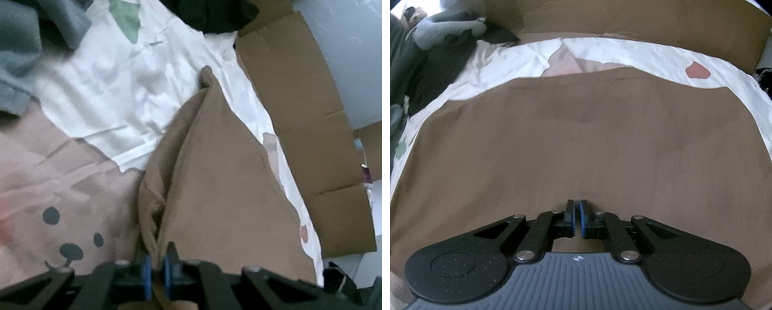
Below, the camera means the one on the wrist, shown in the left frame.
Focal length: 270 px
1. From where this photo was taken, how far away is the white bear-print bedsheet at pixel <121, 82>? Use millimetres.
226 mm.
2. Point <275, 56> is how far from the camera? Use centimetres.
64.5 cm.
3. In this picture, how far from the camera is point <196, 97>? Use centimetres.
31.7 cm.
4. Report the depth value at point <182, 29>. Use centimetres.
35.7 cm.
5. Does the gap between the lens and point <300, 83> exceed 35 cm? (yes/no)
Yes.
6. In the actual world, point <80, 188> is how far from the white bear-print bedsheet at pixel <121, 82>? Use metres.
0.107 m.
